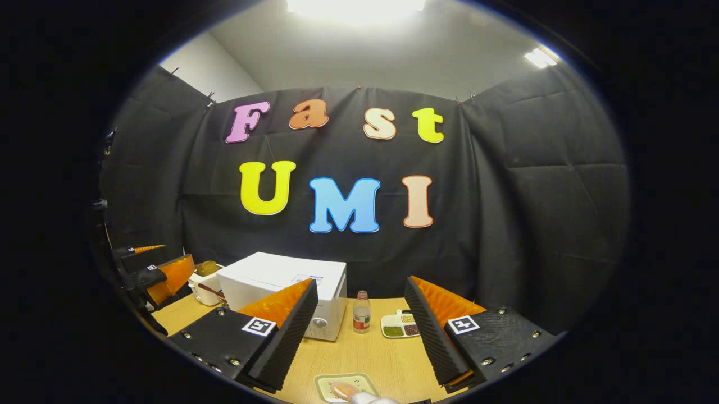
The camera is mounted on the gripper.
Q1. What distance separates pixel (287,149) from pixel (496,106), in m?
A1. about 1.230 m

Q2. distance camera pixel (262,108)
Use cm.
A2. about 84.5 cm

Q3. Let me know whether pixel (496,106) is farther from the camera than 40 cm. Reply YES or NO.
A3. YES

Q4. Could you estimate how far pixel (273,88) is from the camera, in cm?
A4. about 166.5 cm

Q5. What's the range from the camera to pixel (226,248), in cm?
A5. about 75.5 cm

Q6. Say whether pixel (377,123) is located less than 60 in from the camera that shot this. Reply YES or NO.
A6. YES

